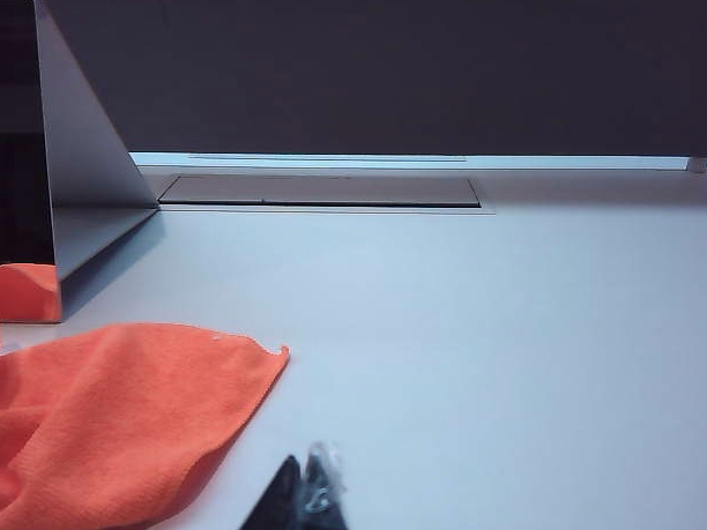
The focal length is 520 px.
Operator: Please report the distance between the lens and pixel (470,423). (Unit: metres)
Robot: 0.308
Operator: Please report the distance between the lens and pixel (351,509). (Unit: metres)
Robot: 0.259
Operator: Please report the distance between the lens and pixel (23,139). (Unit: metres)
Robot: 0.369
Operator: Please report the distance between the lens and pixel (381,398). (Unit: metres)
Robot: 0.326
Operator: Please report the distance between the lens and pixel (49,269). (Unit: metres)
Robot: 0.390
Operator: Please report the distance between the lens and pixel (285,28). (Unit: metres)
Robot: 0.615
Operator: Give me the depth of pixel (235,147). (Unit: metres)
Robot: 0.689
